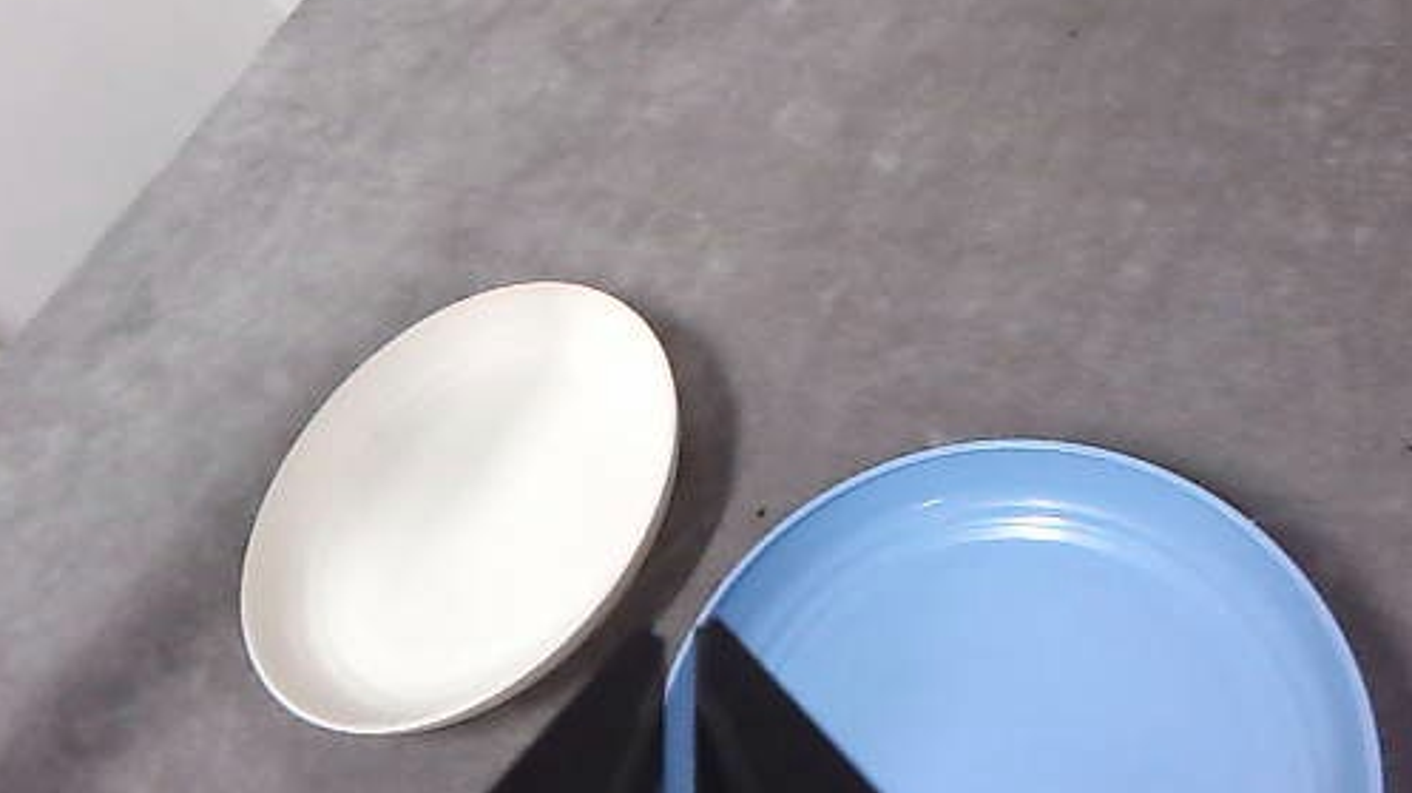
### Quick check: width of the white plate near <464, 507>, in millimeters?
194

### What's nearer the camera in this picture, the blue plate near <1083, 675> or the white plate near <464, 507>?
blue plate

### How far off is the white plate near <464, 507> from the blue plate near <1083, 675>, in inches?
10.0

